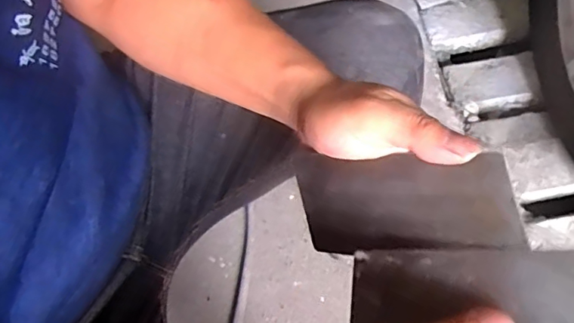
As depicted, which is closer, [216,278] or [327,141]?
[327,141]

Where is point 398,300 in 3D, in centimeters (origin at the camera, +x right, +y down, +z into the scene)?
(6.3, 7.9, 29.4)

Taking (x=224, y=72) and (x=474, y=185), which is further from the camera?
(x=224, y=72)

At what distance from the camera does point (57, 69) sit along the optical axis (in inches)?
12.07

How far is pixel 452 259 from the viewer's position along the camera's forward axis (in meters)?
0.292

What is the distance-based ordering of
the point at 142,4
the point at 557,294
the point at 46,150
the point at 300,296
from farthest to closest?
the point at 300,296
the point at 142,4
the point at 46,150
the point at 557,294

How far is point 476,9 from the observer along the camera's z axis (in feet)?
3.918

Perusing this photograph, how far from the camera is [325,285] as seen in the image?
855mm

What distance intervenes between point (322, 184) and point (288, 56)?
85mm

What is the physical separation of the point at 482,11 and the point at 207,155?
942 millimetres

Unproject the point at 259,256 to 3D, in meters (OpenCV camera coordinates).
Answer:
(-0.047, 0.162, 0.889)

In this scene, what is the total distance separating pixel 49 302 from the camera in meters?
0.330

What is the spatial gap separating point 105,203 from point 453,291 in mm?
239

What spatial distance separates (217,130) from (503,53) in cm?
87.8

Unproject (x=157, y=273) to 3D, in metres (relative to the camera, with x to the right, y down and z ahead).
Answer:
(-0.120, 0.104, 0.481)

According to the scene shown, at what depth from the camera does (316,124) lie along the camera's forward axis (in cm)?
29.7

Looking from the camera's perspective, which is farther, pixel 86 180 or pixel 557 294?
pixel 86 180

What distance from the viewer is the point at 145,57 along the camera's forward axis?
399 millimetres

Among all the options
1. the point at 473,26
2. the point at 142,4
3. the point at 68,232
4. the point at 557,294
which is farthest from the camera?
the point at 473,26

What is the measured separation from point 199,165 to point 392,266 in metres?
0.238

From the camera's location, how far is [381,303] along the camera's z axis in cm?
29.7

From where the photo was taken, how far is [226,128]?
0.482 meters

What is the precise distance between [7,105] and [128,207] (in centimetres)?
14.6
